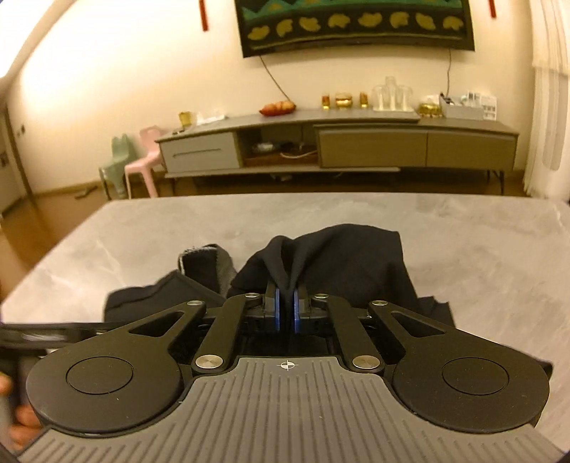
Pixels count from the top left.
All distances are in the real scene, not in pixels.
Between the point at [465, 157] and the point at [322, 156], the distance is 82.6 centimetres.
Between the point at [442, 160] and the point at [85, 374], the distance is 156.4 centimetres.
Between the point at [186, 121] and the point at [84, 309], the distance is 196.2 centimetres.
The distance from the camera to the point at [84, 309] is 32.1 centimetres.
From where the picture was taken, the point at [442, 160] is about 126.6 centimetres away.
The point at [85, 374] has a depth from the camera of 4.5 centimetres.
